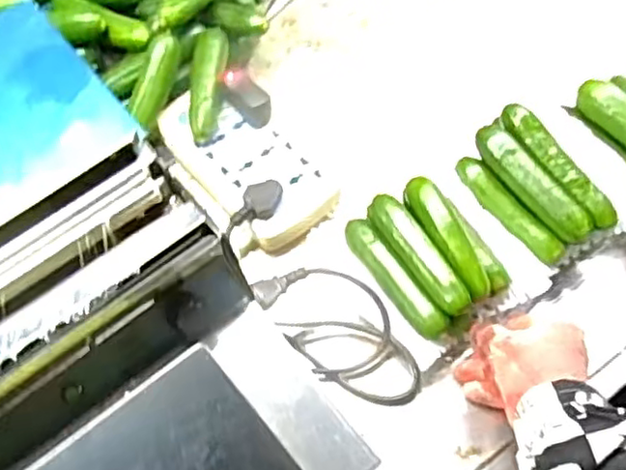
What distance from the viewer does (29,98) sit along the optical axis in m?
0.474

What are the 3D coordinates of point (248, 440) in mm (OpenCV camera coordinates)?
(-41, 131, 413)

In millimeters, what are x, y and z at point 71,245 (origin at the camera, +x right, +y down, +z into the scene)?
(-158, 7, 424)

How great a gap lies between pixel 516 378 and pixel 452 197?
194 millimetres

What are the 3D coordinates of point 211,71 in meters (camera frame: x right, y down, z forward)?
(-0.097, -0.153, 0.626)

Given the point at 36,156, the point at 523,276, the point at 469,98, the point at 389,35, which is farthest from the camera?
the point at 389,35

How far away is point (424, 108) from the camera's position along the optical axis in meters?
0.647

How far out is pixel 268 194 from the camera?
0.588 m

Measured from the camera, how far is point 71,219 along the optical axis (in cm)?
43.4

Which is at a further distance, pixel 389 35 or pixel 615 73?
pixel 389 35

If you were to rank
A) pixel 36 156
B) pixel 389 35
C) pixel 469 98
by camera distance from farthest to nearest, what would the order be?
pixel 389 35, pixel 469 98, pixel 36 156

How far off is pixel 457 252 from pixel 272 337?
0.169 meters

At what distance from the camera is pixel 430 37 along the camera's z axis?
715 mm

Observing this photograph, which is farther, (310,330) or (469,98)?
(469,98)

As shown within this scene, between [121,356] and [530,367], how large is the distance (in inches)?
10.93

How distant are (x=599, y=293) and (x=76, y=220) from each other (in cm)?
46.5

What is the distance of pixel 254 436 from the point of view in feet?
1.359

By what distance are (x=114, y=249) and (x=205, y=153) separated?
0.220m

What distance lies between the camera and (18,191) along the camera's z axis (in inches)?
17.15

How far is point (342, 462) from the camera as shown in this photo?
0.426m

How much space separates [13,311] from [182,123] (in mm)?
285

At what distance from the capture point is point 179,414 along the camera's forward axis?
0.417m

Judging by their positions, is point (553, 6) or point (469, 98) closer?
point (469, 98)
